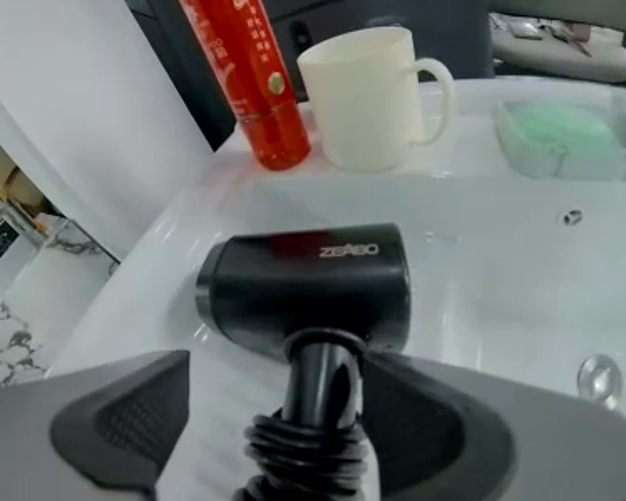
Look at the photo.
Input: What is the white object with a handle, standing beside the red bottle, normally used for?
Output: Holding drinks
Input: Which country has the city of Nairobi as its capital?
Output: Kenya
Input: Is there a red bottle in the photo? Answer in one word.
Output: Yes
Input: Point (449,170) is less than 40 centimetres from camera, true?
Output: yes
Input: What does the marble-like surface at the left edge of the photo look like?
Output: It is white with dark, irregular veins.
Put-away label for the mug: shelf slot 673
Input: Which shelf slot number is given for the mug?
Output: The mug goes in shelf slot 673.
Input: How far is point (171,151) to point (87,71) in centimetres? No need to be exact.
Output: 17
